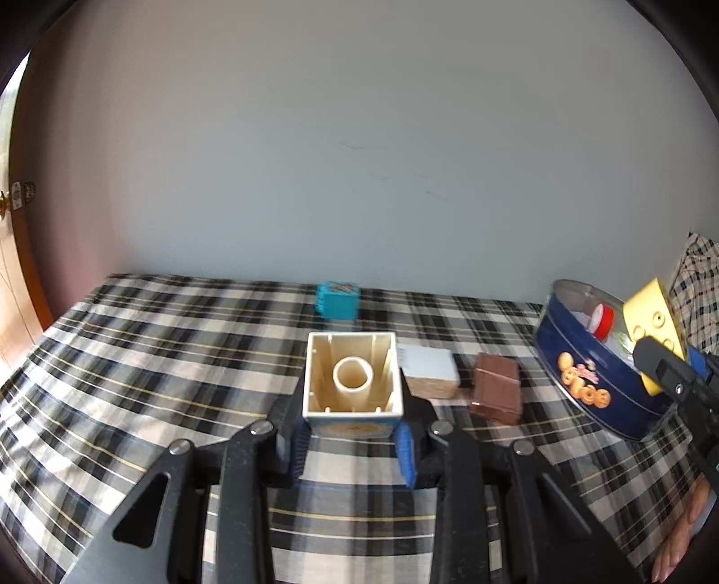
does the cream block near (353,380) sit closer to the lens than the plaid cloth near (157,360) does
yes

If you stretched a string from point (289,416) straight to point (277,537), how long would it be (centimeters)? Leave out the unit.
9.2

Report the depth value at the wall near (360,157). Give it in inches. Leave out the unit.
11.9

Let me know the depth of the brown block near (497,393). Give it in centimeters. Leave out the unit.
19.2

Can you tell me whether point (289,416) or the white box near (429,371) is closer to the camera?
point (289,416)

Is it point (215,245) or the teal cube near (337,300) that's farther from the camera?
point (215,245)

